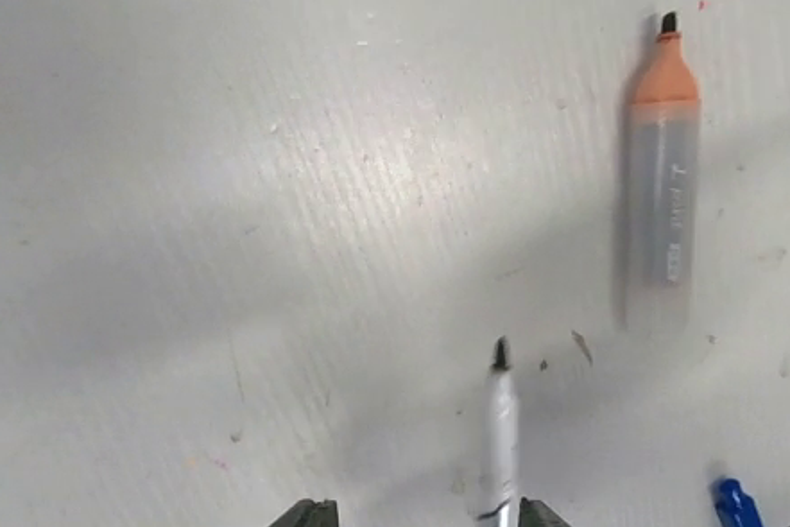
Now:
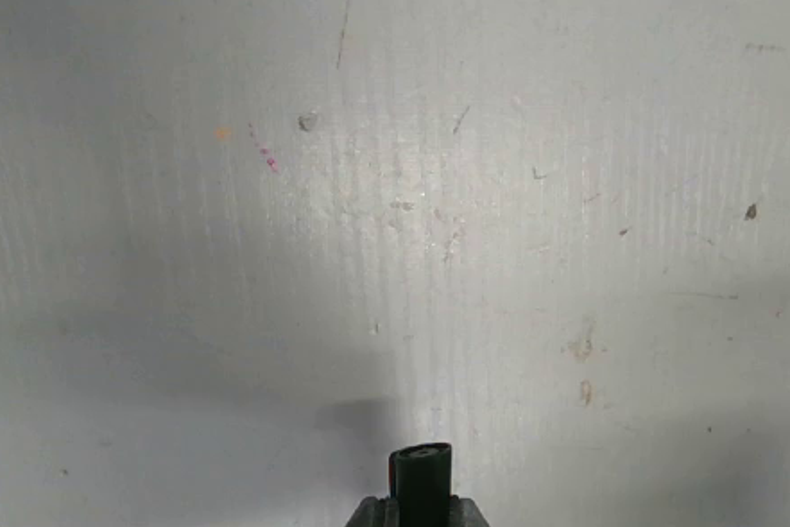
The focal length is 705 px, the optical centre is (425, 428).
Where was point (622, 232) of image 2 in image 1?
[458, 412]
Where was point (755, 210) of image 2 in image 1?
[546, 363]
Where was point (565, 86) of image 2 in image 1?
[387, 350]
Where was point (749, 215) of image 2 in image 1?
[543, 367]
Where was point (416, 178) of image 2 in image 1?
[313, 438]
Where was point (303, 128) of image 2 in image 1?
[235, 440]
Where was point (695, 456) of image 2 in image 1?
[567, 517]
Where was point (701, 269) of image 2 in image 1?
[523, 410]
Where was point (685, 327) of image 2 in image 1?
[526, 447]
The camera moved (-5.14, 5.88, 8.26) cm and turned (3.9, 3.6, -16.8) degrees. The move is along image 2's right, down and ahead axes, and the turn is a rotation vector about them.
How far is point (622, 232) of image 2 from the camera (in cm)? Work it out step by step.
In image 1: (458, 412)
Lens distortion: small
Corrected for the turn = (458, 412) rotated by (-3.9, -3.6, 16.8) degrees = (411, 463)
Parallax in y = 463 - 232 = 231 px
Pixels from centre = 463 - 428 = 35 px
Depth = (focal length · move down - pixels from centre · move ahead) / parallax = (705 · 5.88 - 35 · 8.26) / 231 = (4145.4 - 289.1) / 231 = 3856.3 / 231 = 16.7 cm
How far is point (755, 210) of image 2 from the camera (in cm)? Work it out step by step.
In image 1: (546, 363)
Lens distortion: small
Corrected for the turn = (546, 363) rotated by (-3.9, -3.6, 16.8) degrees = (508, 442)
Parallax in x = 508 - 755 = -247 px
Pixels from centre = 508 - 425 = 83 px
Depth = (focal length · move right - pixels from centre · move ahead) / parallax = (705 · (-5.14) - 83 · 8.26) / (-247) = (-3623.7 - 685.58) / (-247) = -4309.28 / (-247) = 17.4 cm
